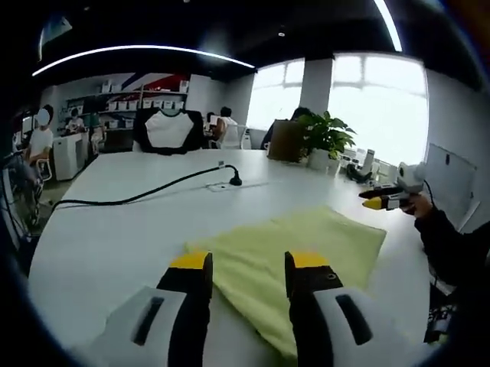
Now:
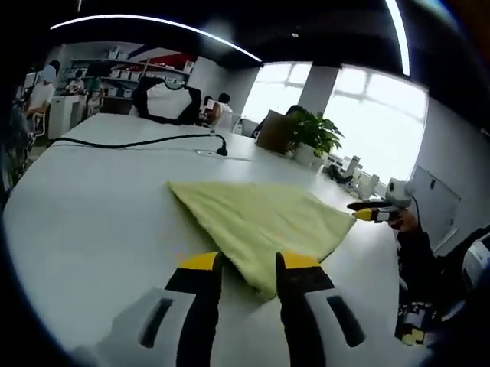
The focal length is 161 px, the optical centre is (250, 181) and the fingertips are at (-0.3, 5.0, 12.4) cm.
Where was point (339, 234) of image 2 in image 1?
[371, 257]
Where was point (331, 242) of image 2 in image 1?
[362, 270]
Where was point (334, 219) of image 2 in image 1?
[365, 239]
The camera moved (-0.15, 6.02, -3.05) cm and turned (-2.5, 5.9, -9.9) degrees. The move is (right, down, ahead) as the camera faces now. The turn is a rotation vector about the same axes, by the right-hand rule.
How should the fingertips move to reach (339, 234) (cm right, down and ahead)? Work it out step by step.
Match in image 1: (371, 257)
Lens distortion: too large to triangulate
Depth by eye ≈ 26.4 cm
Right of the camera ≈ 17.1 cm
Down from the camera ≈ 10.2 cm
Offset = (right, down, depth) − fingertips = (17.1, 10.2, 26.4) − (-0.3, 5.0, 12.4) = (17.4, 5.2, 14.0) cm
Would closing now pinch that exact spot? no
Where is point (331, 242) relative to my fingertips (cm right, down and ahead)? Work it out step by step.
Match in image 1: (362, 270)
Lens distortion: too large to triangulate
Depth by eye ≈ 23.4 cm
Right of the camera ≈ 13.6 cm
Down from the camera ≈ 10.4 cm
Offset = (right, down, depth) − fingertips = (13.6, 10.4, 23.4) − (-0.3, 5.0, 12.4) = (13.9, 5.4, 11.0) cm
Would closing now pinch that exact spot? no
